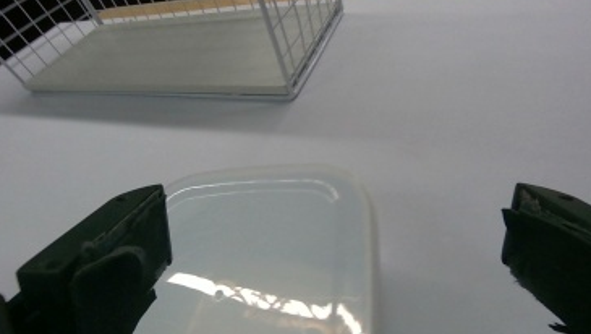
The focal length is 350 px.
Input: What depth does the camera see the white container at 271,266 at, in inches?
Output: around 8in
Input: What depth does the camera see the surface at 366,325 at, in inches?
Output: around 7in
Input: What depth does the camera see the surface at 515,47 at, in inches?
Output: around 11in
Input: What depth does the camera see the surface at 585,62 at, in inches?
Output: around 10in
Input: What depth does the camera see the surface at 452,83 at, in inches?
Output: around 11in
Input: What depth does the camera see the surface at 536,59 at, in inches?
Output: around 11in
